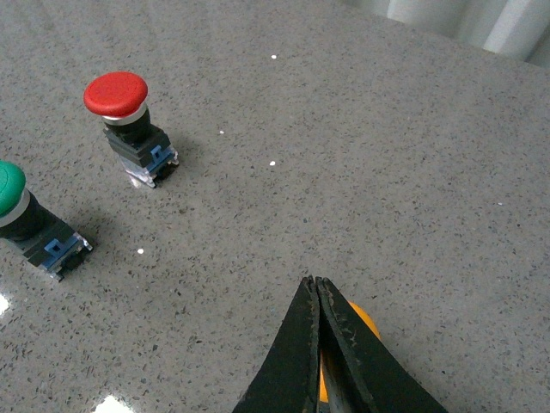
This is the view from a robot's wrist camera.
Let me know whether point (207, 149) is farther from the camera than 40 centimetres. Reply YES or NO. NO
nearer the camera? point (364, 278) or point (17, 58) point (364, 278)
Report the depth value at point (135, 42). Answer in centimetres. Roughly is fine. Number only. 37
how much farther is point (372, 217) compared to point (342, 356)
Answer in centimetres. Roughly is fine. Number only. 18
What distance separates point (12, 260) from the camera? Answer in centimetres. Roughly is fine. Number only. 23
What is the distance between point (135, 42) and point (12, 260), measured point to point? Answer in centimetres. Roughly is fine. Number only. 26
